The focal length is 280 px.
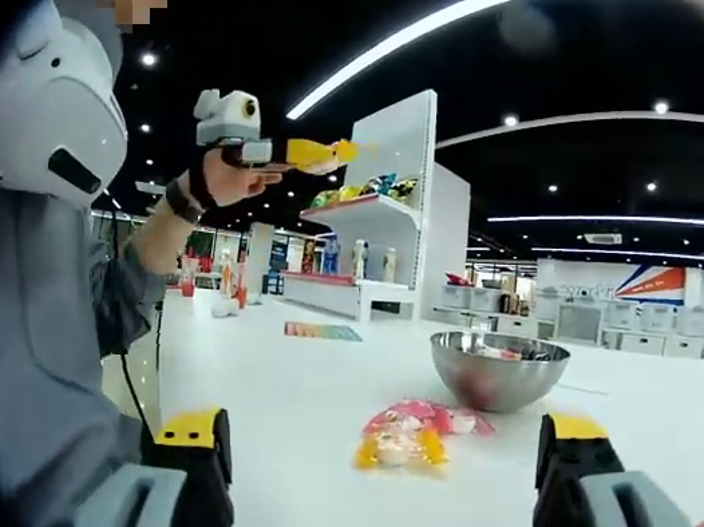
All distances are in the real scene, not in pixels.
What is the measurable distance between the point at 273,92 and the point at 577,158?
3.92 m

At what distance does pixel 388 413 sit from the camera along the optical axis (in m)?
0.27

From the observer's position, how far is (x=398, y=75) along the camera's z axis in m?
2.38

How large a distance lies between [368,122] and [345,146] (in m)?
1.81

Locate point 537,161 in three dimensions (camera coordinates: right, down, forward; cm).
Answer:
(254.3, -150.1, 315.2)

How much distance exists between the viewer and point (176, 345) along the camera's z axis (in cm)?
44.3

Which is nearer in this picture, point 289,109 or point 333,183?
point 289,109

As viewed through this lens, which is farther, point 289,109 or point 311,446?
point 289,109

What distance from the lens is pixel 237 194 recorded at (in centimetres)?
36.0

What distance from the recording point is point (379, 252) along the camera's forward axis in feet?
4.86

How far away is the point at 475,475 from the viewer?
17.0 cm

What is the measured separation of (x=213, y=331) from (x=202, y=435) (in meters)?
0.62

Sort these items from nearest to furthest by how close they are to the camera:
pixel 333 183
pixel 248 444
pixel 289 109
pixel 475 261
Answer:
1. pixel 248 444
2. pixel 289 109
3. pixel 333 183
4. pixel 475 261

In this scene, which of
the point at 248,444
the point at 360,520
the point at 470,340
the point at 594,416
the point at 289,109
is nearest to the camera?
the point at 360,520

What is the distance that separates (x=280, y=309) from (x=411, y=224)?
2.423 feet

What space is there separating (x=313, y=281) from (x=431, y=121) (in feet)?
3.61

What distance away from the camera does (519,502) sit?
0.12m

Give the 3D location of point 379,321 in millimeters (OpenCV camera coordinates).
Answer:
(114, 243, 1160)

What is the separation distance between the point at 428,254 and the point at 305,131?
2376mm

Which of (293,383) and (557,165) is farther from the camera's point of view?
(557,165)

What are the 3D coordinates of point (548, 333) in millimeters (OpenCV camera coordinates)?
(1643, 579, 1908)

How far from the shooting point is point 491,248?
17.618 feet

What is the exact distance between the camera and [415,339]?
81.0 centimetres
